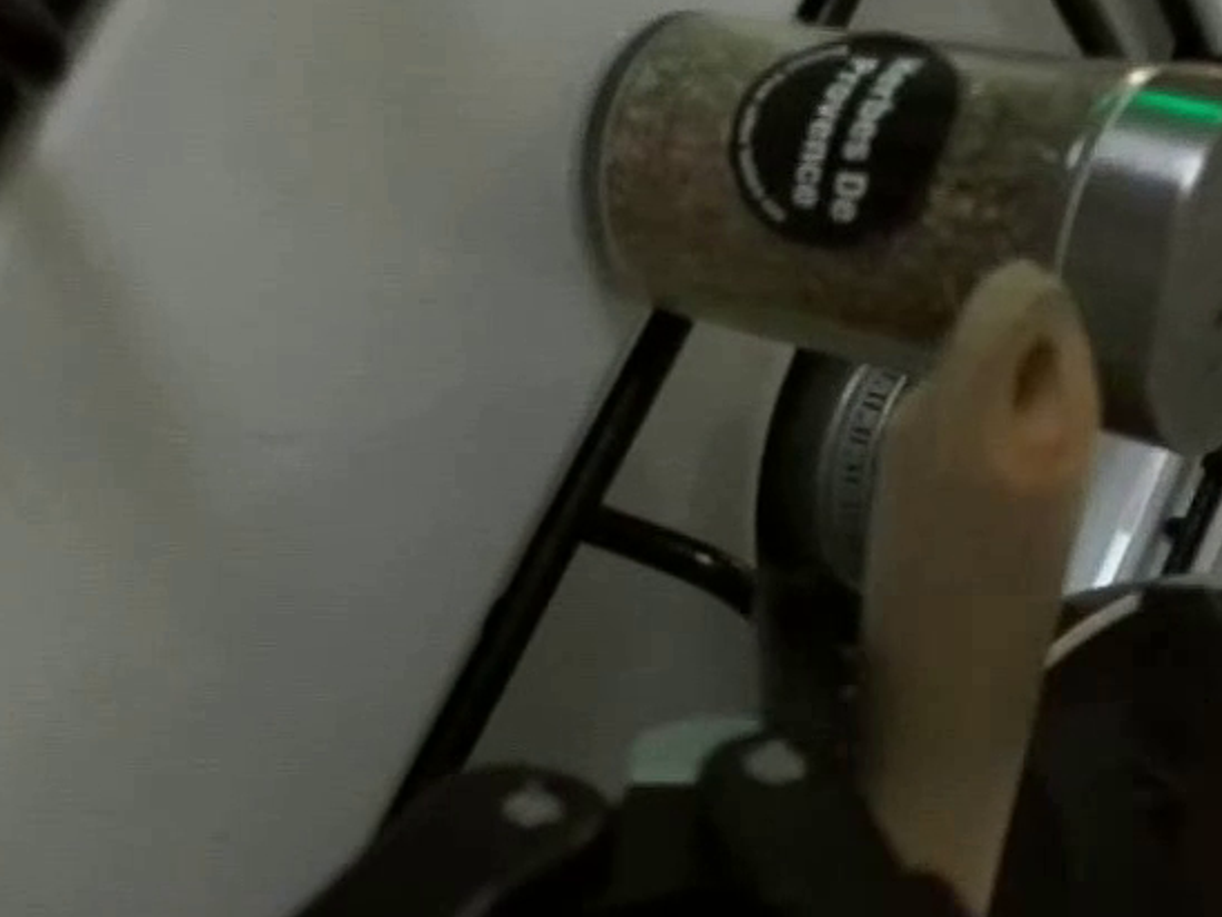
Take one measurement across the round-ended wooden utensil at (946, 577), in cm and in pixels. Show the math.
Actual span ≈ 1.8 cm
Edge pixels: (867, 558), (1060, 605)
Span in pixels = √((1060 − 867)² + (605 − 558)²) = 199 px
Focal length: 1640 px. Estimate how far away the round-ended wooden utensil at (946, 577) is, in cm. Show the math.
Distance from the camera = focal length × actual span / span in pixels = 1640 × 1.8 / 199 = 14.8 cm
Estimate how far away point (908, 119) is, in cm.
19.6
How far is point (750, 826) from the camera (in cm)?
11.8
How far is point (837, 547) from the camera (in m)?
0.331
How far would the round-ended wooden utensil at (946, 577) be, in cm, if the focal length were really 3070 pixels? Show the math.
Distance from the camera = focal length × actual span / span in pixels = 3070 × 1.8 / 199 = 27.8 cm
